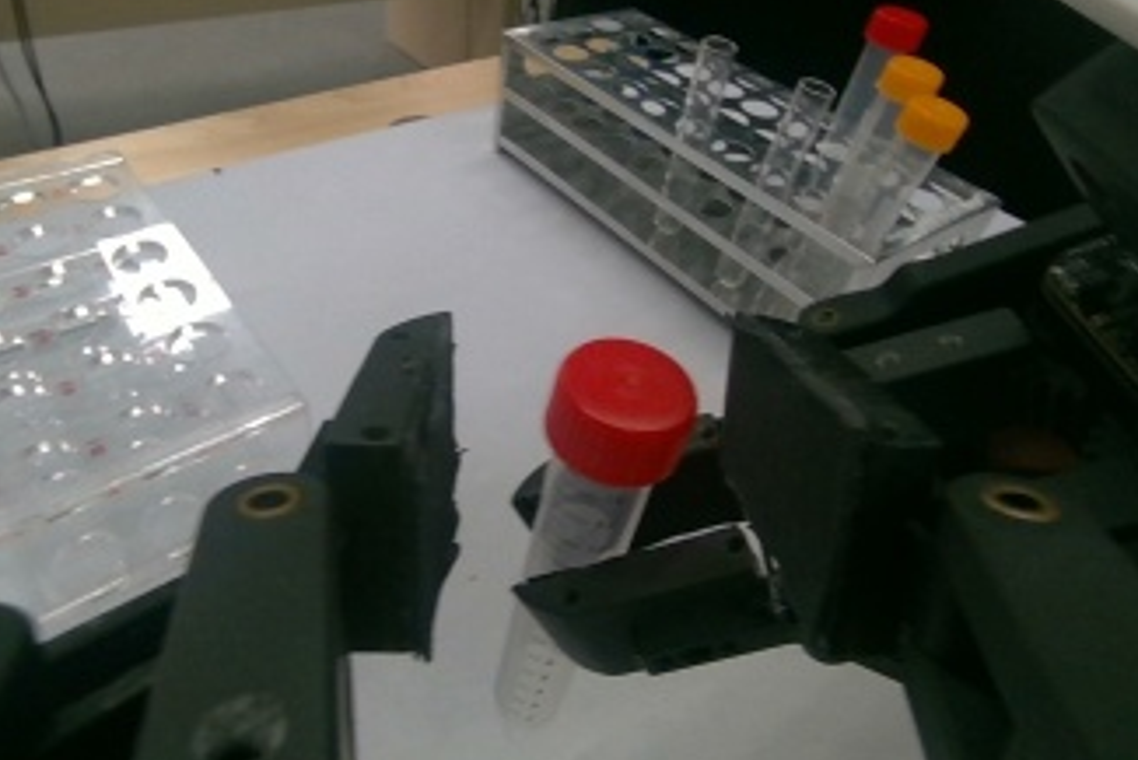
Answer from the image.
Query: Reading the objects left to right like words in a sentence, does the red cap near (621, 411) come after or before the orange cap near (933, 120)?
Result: before
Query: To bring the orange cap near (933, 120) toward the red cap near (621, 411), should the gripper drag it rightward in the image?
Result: no
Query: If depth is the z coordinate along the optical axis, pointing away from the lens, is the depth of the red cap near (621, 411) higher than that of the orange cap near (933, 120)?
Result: no
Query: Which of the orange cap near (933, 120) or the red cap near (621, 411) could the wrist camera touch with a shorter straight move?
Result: the red cap
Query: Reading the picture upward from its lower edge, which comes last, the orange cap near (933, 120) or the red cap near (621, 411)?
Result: the orange cap
